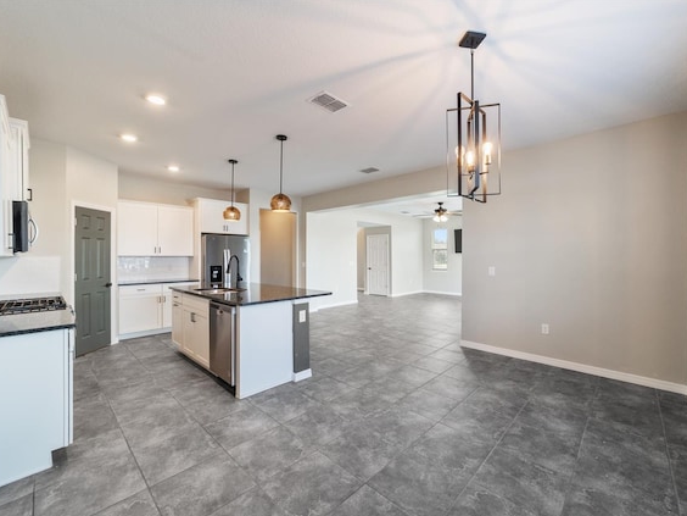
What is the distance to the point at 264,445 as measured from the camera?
7.46 ft

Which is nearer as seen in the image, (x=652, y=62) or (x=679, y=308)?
(x=652, y=62)

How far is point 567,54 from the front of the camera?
211 cm

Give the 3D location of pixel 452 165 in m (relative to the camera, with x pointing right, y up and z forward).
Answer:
(1.65, 1.39, 4.65)

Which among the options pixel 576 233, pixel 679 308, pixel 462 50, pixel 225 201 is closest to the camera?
pixel 462 50

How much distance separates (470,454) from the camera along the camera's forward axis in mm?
2106

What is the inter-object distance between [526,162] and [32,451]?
527 centimetres

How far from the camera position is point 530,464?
78.1 inches

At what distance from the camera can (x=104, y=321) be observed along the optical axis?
15.7ft

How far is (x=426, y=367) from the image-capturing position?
3734mm

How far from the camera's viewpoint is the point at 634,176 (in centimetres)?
318

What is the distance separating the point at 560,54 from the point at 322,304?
6.60 meters

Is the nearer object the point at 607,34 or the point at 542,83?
the point at 607,34

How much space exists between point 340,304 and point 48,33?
7.00m

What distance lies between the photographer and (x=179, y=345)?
14.1 feet

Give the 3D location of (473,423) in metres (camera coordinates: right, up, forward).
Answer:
(1.05, -1.33, 2.48)

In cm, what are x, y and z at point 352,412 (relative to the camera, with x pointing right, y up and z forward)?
(9, -133, 271)

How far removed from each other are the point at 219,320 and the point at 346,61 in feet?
8.63

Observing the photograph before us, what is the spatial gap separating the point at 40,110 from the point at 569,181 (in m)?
5.63

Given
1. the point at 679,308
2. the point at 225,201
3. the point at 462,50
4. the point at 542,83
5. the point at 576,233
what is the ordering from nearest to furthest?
the point at 462,50
the point at 542,83
the point at 679,308
the point at 576,233
the point at 225,201

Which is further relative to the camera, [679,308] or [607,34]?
[679,308]

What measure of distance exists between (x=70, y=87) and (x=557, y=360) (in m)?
5.63

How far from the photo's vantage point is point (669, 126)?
297 cm
